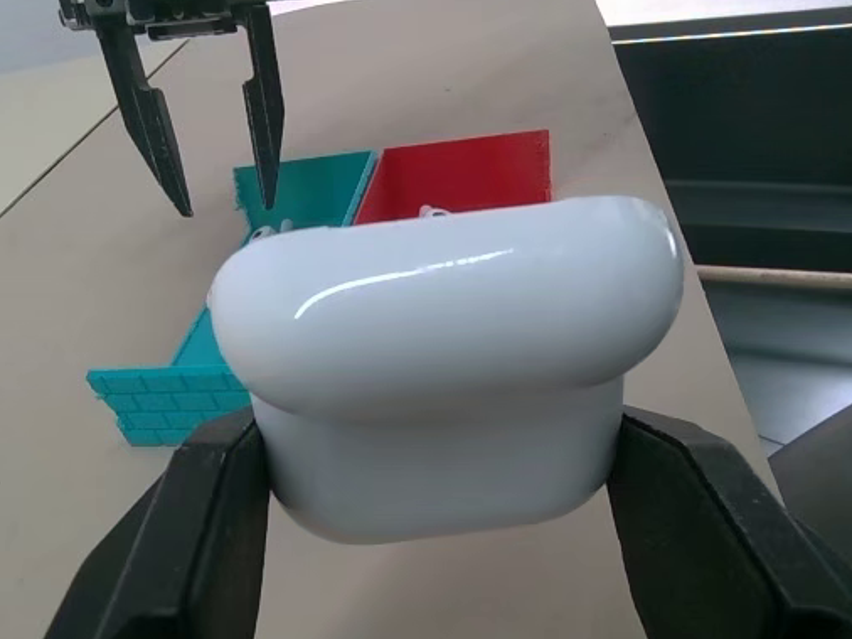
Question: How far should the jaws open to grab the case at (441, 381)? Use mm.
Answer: 44

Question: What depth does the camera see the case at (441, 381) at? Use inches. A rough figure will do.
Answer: 3

